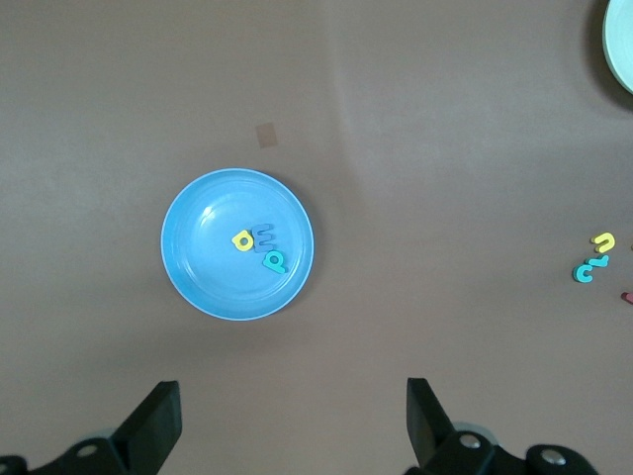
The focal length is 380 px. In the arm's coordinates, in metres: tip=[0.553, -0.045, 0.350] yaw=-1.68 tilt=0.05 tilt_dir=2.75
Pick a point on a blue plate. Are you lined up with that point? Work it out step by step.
Blue plate: pixel (227, 281)
Where the gripper would land: (315, 252)
Error right in the picture ≈ -0.119 m
Error up in the picture ≈ -0.036 m
Picture right, in the arm's axes = (cos(yaw), sin(yaw)) = (cos(-1.68), sin(-1.68)) = (-0.109, -0.994)
Picture up, in the arm's axes = (-sin(yaw), cos(yaw)) = (0.994, -0.109)
Move = error right × picture right + error up × picture up = -0.119 × (-0.109, -0.994) + (-0.036) × (0.994, -0.109) = (-0.023, 0.122) m
Goal = tip + move = (0.553, -0.045) + (-0.023, 0.122) = (0.530, 0.077) m
Distance to move = √((-0.023)² + 0.122²) = 0.124 m
Lined up (within 0.02 m)? 0.124 ≥ 0.02, so no
